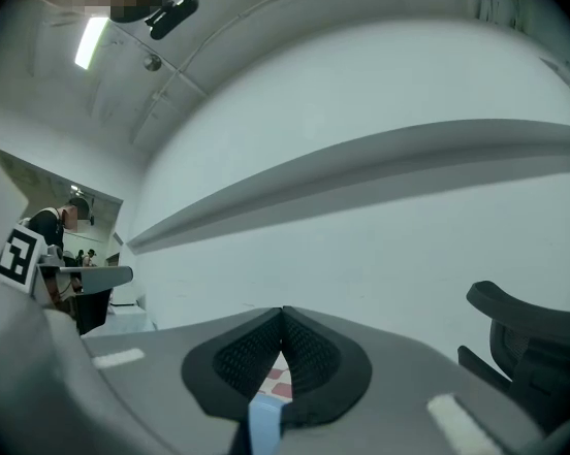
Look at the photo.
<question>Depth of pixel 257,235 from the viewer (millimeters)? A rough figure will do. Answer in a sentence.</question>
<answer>The camera sees pixel 257,235 at a depth of 684 mm.</answer>
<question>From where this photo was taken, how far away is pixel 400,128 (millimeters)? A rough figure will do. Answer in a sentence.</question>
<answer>The z-distance from the camera to pixel 400,128 is 344 mm.</answer>
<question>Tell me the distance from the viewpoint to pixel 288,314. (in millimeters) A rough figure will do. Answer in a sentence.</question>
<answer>Relative to the camera, pixel 288,314 sits at a depth of 92 mm.</answer>
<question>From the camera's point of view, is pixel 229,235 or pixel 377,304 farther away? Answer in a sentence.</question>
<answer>Of pixel 377,304 and pixel 229,235, the one sitting further away is pixel 229,235.</answer>
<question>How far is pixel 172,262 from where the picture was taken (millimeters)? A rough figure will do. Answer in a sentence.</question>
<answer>Pixel 172,262 lies at roughly 1015 mm from the camera.</answer>
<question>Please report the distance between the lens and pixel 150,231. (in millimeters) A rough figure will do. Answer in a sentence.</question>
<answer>The distance between the camera and pixel 150,231 comes out to 1158 mm.</answer>
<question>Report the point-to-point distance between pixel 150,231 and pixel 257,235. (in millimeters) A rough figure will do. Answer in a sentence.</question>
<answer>Going straight from pixel 150,231 to pixel 257,235 covers 1210 mm.</answer>
